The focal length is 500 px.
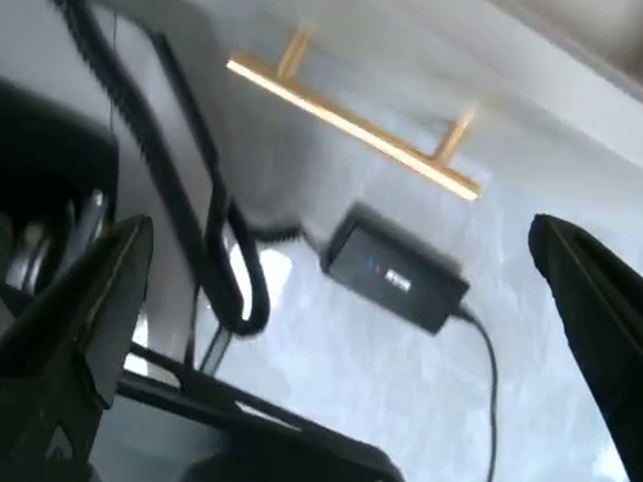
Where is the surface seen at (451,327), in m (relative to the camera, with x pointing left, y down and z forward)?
(-0.202, 0.135, 0.784)

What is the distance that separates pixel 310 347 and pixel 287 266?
14.8 centimetres

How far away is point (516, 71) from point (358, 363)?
0.688 meters

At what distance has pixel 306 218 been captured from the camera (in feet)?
2.319

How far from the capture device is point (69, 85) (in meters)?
0.414

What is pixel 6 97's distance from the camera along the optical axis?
0.418 m

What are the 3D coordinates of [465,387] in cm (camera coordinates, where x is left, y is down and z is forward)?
(-24.4, 24.9, 85.4)

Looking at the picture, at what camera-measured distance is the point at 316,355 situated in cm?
78.9

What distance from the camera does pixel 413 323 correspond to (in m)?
0.766

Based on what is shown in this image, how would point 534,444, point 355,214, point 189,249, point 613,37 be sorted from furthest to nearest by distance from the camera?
1. point 534,444
2. point 355,214
3. point 189,249
4. point 613,37

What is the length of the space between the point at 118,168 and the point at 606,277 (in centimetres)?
42.5

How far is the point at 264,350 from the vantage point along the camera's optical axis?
0.783 m

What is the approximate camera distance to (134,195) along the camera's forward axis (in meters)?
0.454

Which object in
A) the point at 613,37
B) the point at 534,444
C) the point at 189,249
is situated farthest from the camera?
the point at 534,444

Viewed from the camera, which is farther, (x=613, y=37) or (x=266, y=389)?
(x=266, y=389)

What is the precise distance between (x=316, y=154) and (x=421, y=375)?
412 mm

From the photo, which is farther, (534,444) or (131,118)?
(534,444)

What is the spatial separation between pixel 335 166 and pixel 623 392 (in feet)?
1.993

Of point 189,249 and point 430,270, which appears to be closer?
point 189,249

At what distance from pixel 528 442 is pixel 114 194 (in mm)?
843

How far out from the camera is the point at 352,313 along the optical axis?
756 mm

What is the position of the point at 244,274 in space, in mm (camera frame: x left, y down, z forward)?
(88, 38, 569)

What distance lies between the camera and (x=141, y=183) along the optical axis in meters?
0.450
